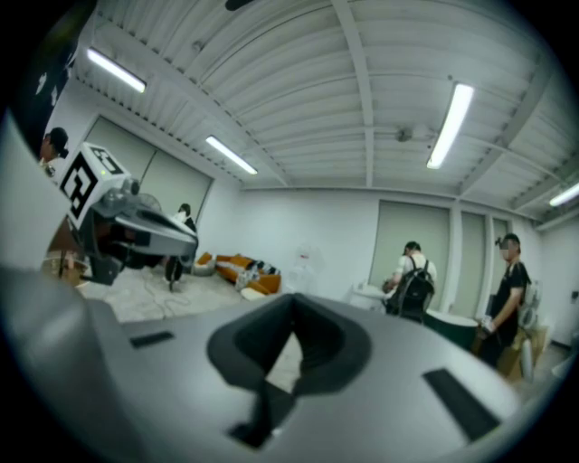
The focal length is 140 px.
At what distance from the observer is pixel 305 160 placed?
2453 millimetres

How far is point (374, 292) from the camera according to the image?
1830mm

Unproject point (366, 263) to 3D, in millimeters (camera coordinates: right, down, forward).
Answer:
(1334, 642, 2274)

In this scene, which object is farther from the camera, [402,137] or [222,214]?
[222,214]

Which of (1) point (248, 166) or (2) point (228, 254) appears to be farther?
(2) point (228, 254)

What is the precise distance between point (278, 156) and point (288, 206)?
3.973 ft

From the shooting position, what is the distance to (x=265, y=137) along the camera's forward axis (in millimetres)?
2040

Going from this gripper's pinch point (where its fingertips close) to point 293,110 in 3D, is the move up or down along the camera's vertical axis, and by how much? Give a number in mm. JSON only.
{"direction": "up", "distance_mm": 1563}

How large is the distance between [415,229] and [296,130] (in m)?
2.724

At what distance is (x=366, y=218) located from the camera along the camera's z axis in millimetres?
2464

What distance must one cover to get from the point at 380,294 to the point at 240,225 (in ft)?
12.529

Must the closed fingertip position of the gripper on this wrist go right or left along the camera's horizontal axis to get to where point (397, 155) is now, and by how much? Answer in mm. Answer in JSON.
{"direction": "right", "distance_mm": 1570}

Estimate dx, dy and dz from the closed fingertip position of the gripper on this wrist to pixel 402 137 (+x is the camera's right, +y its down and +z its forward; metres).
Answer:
(1.115, -0.982, 0.910)

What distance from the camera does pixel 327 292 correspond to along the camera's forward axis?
244.5cm

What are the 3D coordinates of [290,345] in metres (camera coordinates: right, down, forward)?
(-0.036, 1.448, 1.371)

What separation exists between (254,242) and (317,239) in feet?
5.567

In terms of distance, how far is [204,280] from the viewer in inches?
100.55

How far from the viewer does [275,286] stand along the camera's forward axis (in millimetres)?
2829

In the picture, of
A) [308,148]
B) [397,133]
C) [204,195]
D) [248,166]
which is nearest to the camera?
[397,133]

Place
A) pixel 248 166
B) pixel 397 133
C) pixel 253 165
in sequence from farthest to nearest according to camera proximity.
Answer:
pixel 253 165
pixel 248 166
pixel 397 133

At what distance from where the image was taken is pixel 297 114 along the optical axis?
147.1 cm

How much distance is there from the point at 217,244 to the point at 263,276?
2.034 metres

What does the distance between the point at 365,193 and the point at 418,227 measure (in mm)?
1262

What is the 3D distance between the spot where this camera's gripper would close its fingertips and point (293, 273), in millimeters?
2454

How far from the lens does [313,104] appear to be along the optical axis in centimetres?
127.7

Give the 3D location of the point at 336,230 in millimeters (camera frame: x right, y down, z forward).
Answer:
(854, 33, 2676)

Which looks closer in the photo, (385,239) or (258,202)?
(385,239)
